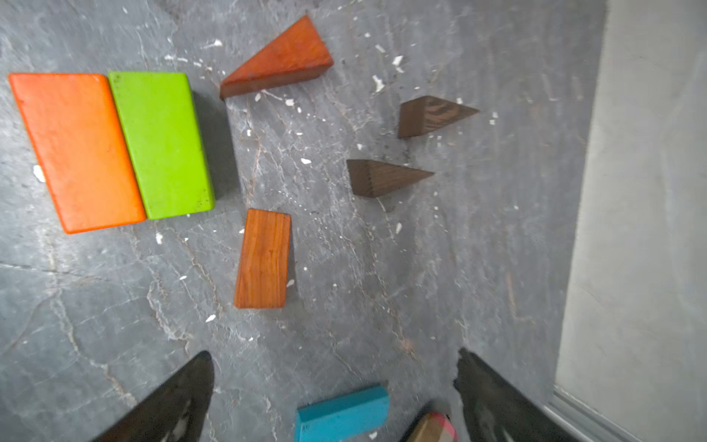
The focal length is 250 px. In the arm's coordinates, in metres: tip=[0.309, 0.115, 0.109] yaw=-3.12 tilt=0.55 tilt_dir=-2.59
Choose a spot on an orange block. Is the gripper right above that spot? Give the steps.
Orange block: pixel (263, 258)
Where the gripper would land: (287, 282)
Gap right in the picture: about -0.014 m
Gap up in the picture: about 0.015 m
Picture right, in the arm's axes = (cos(yaw), sin(yaw)) = (cos(-3.12), sin(-3.12)) = (-1.000, -0.022)
Picture up, in the arm's axes = (-sin(yaw), cos(yaw)) = (0.022, -1.000)
Move = gap right * picture right + gap up * picture up = -0.014 * (-1.000, -0.022) + 0.015 * (0.022, -1.000) = (0.014, -0.015) m
Target = tip + move = (0.309, 0.115) + (0.014, -0.015) = (0.323, 0.100) m
Distance to move = sqrt(0.014^2 + (-0.015)^2) = 0.021 m
Lined up (within 0.02 m)? 0.021 >= 0.02, so no
